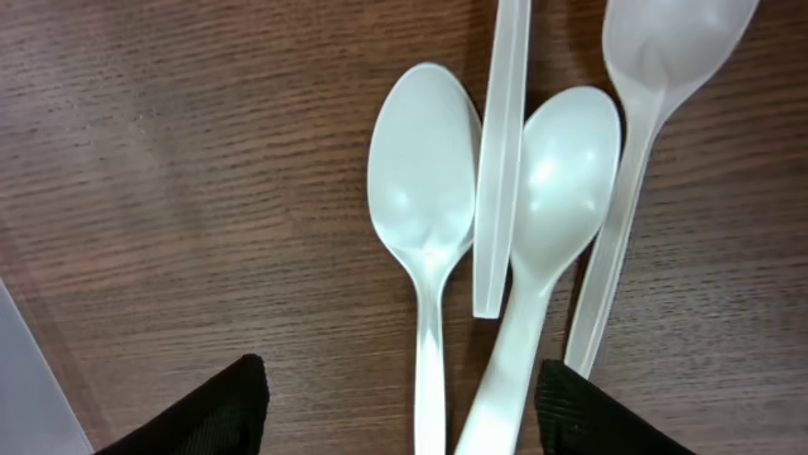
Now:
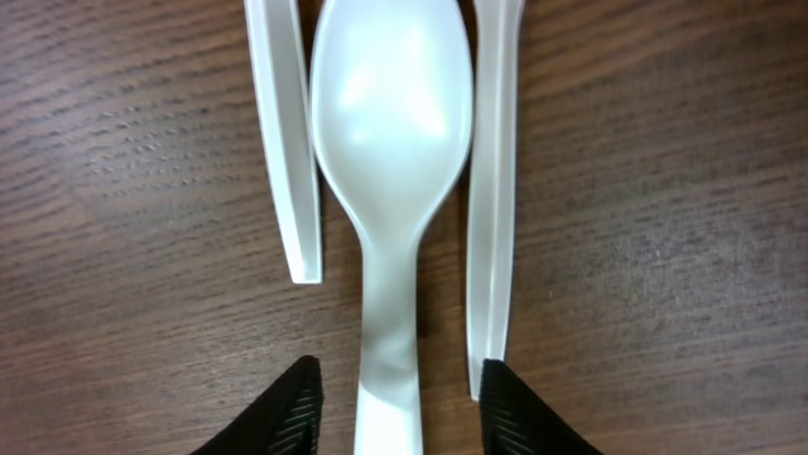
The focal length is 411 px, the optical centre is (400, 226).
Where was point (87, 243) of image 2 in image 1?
[286, 253]
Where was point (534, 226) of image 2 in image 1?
[629, 278]
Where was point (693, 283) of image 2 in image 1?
[735, 332]
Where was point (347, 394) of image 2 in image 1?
[460, 394]
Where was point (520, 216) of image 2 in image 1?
[621, 270]
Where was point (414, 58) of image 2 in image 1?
[581, 156]
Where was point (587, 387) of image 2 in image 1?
[645, 404]
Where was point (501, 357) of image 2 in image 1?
[587, 374]
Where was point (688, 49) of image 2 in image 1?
[755, 170]
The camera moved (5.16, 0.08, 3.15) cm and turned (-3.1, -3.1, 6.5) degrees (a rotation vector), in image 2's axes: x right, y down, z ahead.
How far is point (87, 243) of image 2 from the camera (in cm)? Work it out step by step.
Match in image 1: (286, 253)
Lens distortion: small
Without the rotation = (286, 253) rotated by (3.1, 3.1, -6.5) degrees = (312, 242)
Disparity in x = 312 - 87 = 225 px
Pixels from centre = 312 - 400 = -88 px
Depth = (focal length * move right - pixels from centre * move ahead) / disparity = (411 * 5.16 - (-88) * 3.15) / 225 = (2120.76 - (-277.2)) / 225 = 2397.96 / 225 = 10.7 cm
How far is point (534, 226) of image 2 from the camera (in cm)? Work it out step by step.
Match in image 1: (629, 278)
Lens distortion: small
Without the rotation = (629, 278) rotated by (3.1, 3.1, -6.5) degrees = (661, 229)
Disparity in x = 661 - 534 = 127 px
Pixels from centre = 661 - 400 = 261 px
Depth = (focal length * move right - pixels from centre * move ahead) / disparity = (411 * 5.16 - 261 * 3.15) / 127 = (2120.76 - 822.15) / 127 = 1298.61 / 127 = 10.2 cm
